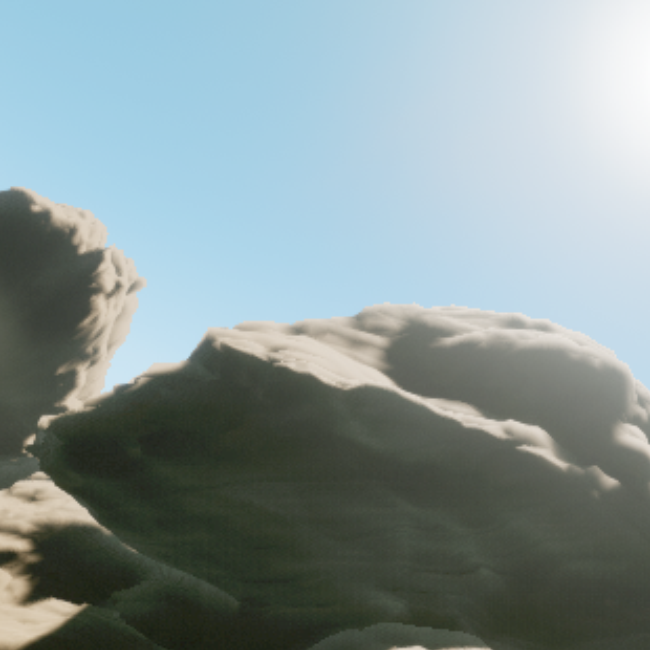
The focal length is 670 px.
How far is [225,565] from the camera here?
2467 centimetres

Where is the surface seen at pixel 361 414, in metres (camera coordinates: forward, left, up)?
(19.75, -0.96, -2.64)

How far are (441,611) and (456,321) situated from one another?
1250 centimetres

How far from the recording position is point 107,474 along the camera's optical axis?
20.4 metres

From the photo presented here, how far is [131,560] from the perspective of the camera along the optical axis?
40854 millimetres

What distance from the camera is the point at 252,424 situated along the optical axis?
783 inches

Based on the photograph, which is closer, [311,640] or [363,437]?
[363,437]

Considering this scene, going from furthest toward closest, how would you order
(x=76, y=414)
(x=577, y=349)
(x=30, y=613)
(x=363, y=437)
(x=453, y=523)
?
1. (x=30, y=613)
2. (x=577, y=349)
3. (x=453, y=523)
4. (x=363, y=437)
5. (x=76, y=414)

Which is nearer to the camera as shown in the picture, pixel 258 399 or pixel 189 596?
pixel 258 399

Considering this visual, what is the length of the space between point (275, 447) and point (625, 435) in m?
15.2

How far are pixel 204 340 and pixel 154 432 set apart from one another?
15.4 ft

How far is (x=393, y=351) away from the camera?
28.8m

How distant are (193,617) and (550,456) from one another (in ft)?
53.7

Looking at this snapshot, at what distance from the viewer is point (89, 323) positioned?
5242 cm

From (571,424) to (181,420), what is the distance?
15.3m

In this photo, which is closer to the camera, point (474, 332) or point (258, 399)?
point (258, 399)

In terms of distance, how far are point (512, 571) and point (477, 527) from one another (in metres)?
3.01

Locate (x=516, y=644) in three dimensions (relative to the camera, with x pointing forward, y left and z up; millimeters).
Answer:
(25922, -6960, -11962)

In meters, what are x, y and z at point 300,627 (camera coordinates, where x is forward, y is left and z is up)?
(27.67, 1.12, -12.61)

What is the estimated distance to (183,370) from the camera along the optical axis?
2303 centimetres

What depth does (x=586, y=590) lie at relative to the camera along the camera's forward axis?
24.8 metres

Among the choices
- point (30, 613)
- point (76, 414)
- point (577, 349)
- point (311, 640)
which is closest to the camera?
point (76, 414)

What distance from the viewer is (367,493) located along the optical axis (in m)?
21.5
